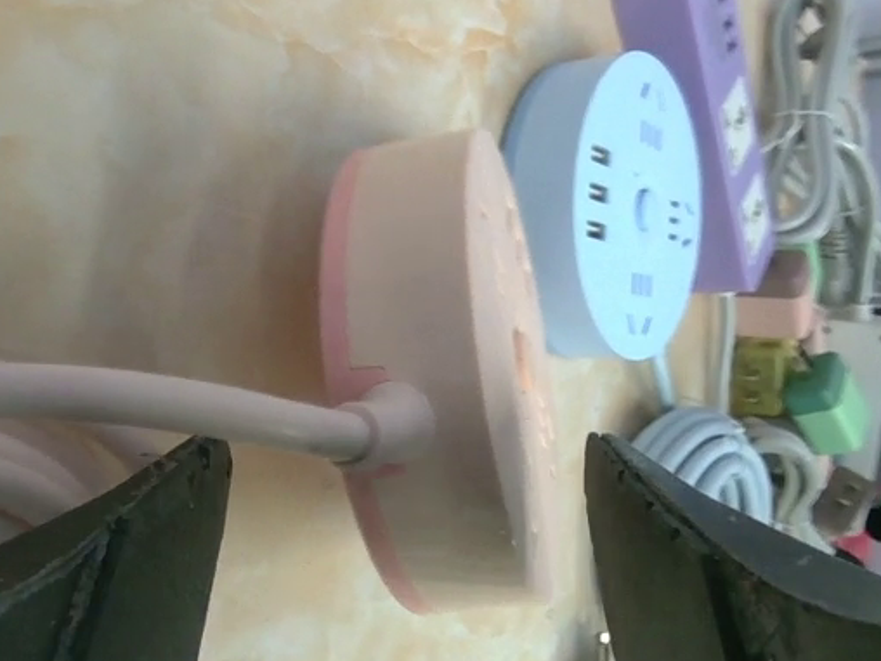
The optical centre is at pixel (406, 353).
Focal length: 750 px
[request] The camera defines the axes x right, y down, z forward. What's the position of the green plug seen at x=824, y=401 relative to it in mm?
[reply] (228, 26, 406)
